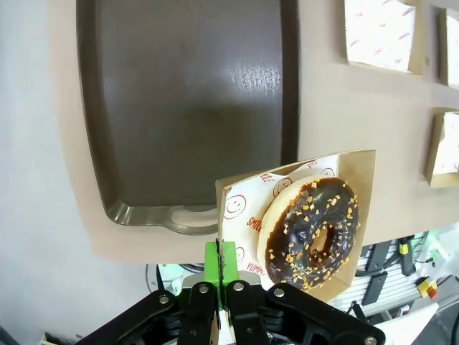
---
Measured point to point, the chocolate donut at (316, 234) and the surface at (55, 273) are 206.4 cm apart.
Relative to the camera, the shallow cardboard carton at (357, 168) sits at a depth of 17.6 cm.
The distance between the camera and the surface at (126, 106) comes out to 33.0 cm.
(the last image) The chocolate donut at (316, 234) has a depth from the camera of 16.8 cm.
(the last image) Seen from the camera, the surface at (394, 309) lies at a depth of 83.5 cm.
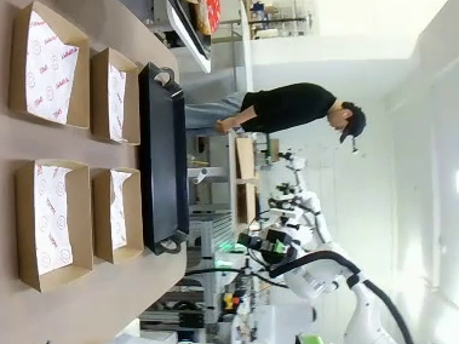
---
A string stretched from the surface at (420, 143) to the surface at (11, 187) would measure 492.3 cm.
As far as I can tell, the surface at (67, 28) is 52.5 cm from the camera.
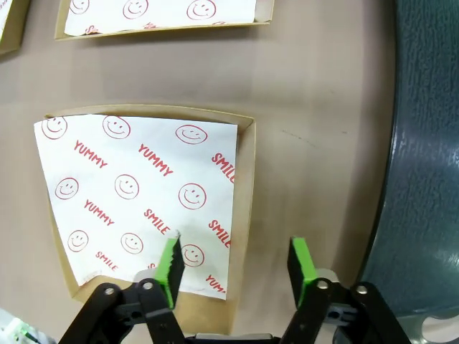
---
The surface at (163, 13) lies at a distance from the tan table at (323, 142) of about 12.8 cm.
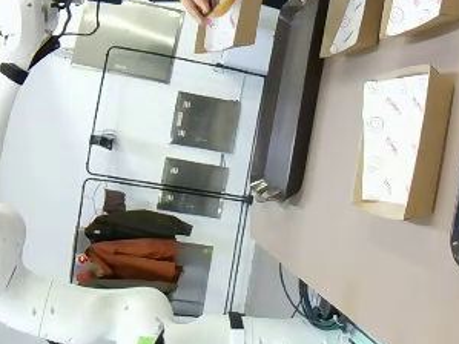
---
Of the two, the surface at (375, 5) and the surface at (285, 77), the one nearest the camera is the surface at (375, 5).
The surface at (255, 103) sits 424.0 cm from the camera.
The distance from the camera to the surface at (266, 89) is 114.1 cm.
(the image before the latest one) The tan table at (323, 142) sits 15.1 cm from the camera.
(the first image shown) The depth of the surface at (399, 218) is 43.8 cm.
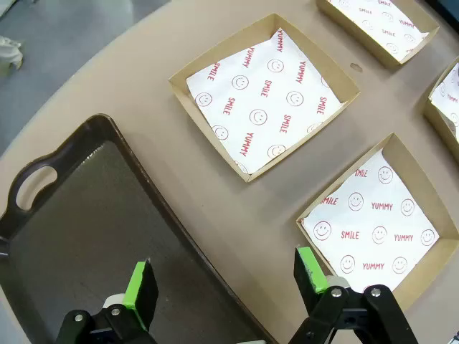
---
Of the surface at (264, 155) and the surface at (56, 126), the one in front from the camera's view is the surface at (264, 155).
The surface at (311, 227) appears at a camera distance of 23.5 cm.
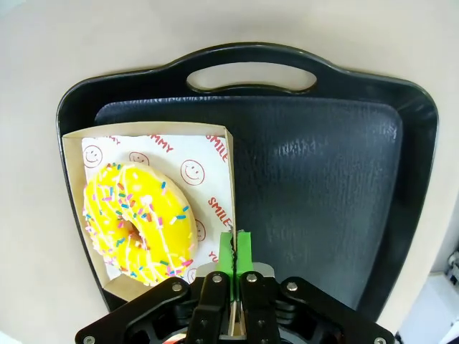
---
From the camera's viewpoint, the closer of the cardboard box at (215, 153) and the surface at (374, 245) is the cardboard box at (215, 153).
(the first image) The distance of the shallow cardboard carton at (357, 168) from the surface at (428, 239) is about 78.7 cm.
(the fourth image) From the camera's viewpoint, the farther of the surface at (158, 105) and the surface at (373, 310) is the surface at (158, 105).
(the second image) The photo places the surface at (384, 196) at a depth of 519.3 cm.
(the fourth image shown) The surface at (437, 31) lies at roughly 52.6 cm from the camera.
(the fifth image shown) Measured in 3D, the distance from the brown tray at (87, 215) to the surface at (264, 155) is 20.2 cm.
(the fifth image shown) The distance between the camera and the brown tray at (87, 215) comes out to 25.7 cm.
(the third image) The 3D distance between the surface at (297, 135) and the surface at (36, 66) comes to 20.7 cm.
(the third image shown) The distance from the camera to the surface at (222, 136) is 14.7 cm.
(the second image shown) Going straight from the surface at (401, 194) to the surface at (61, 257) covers 517.3 cm.
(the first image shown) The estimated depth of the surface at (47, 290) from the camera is 163.9 cm.
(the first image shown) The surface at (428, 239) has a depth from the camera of 66.9 cm.
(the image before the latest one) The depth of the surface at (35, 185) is 27.2 cm.
